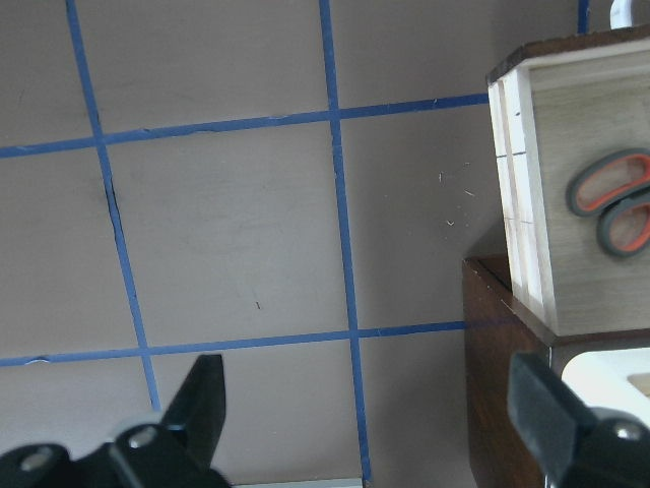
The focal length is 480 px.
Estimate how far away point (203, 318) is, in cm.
51.8
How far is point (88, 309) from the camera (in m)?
0.519
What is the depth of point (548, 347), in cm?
29.3
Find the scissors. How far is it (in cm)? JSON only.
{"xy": [610, 190], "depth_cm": 35.6}
